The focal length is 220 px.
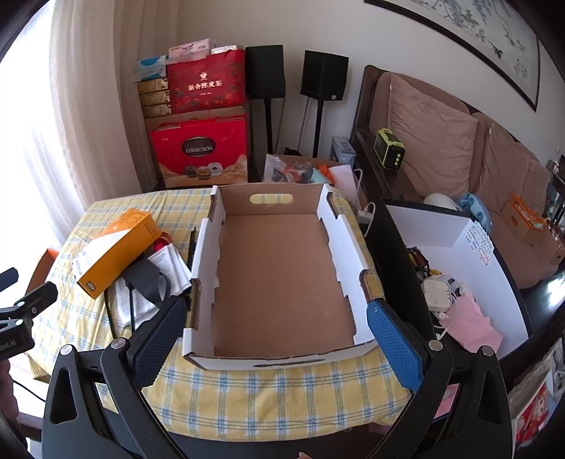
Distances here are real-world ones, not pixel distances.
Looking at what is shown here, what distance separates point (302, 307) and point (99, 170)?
639 mm

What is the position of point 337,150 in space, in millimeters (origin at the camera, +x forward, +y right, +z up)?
(943, 279, 395)

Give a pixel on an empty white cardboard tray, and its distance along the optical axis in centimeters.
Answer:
[283,275], 28.4 centimeters

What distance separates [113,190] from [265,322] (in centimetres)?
62.6

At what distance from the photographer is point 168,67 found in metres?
0.514

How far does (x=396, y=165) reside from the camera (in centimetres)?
55.4

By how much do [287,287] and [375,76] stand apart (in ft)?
3.514

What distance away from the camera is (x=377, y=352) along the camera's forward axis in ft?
0.675

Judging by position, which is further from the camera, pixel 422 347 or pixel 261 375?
pixel 261 375

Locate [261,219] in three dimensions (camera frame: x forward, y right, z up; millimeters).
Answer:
(358, -26, 25)

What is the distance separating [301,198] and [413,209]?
235mm

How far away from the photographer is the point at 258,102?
86.7 centimetres

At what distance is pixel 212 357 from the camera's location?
14.9 cm

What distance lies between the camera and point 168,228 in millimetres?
340

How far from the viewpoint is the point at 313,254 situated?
31.3 centimetres

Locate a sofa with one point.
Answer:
(459,141)

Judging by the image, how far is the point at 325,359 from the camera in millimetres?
176

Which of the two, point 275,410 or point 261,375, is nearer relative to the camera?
point 275,410
